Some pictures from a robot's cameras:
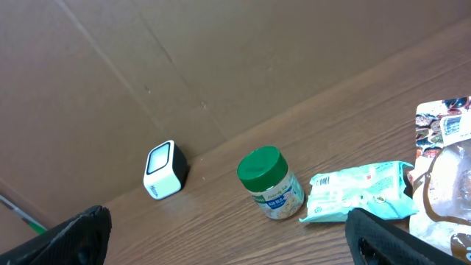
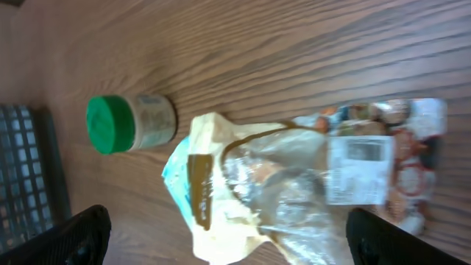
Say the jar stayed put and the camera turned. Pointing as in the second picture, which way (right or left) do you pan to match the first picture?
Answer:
Left.
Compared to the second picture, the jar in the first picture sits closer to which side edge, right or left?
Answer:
Right.
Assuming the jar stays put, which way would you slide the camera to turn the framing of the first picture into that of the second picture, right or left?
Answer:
Right.
